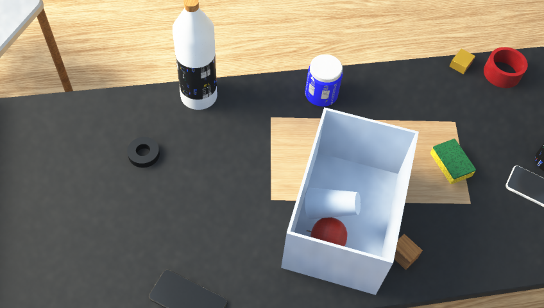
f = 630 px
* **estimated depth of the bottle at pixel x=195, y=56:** 1.35 m
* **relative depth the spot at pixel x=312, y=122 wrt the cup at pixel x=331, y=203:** 0.24 m
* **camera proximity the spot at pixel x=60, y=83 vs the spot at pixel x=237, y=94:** The spot at pixel x=237, y=94
